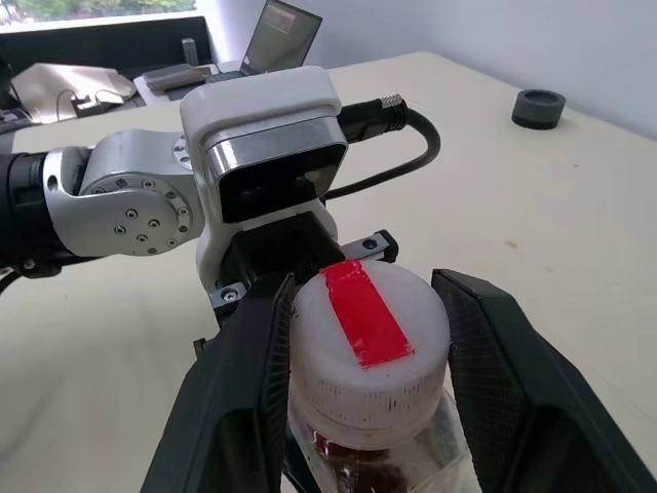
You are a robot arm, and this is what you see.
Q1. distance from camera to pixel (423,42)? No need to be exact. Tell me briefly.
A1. Pixel (423,42) has a depth from the camera of 89 cm.

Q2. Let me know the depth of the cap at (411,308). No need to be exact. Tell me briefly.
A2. From the lens, the cap at (411,308) is about 10 cm away.

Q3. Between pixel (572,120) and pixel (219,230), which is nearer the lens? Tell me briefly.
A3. For pixel (219,230) versus pixel (572,120), closer to the camera is pixel (219,230).

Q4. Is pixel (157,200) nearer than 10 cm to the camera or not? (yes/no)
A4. no

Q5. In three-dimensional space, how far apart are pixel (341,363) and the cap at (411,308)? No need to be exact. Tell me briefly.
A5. The distance from pixel (341,363) to the cap at (411,308) is 2 cm.

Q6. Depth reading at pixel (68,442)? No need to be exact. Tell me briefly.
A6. The range from the camera to pixel (68,442) is 25 cm.

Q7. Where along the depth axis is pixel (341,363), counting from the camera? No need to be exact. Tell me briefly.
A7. The distance between the lens and pixel (341,363) is 9 cm.

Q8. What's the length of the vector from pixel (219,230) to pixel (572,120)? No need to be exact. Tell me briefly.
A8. Measured in 3D, the distance from pixel (219,230) to pixel (572,120) is 65 cm.

